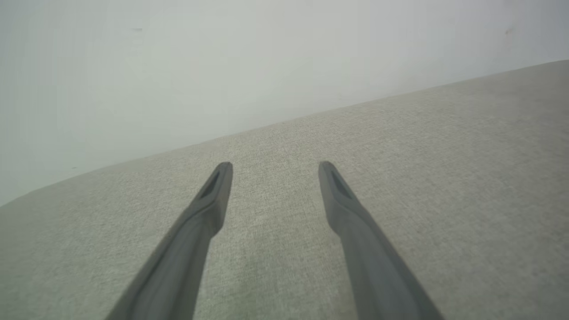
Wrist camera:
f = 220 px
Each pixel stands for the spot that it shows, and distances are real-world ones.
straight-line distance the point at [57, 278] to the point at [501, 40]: 91.8 centimetres
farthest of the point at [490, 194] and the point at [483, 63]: the point at [483, 63]
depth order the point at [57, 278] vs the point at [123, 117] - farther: the point at [123, 117]
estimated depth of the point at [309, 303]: 11.2 centimetres
